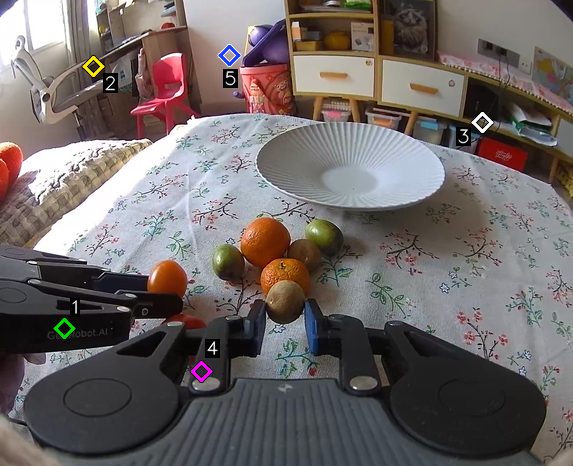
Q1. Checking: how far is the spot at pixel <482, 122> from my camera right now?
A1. 0.832m.

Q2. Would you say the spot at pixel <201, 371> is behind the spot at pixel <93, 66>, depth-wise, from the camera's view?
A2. Nope.

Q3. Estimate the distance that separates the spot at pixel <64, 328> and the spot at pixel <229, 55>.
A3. 1.698m.

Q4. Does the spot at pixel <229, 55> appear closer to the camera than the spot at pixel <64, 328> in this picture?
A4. Nope.

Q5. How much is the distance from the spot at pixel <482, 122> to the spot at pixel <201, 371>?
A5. 1.303m.

